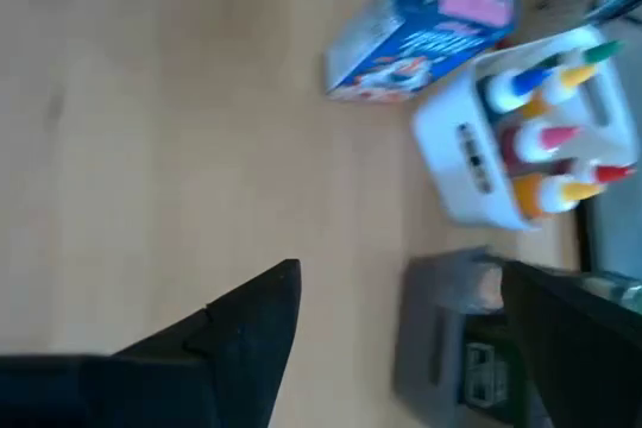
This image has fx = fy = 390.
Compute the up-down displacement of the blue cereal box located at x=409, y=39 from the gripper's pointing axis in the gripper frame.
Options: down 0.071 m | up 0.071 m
up 0.071 m
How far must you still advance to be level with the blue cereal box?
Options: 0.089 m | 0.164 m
0.164 m
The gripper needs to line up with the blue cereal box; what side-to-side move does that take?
Right 0.014 m.
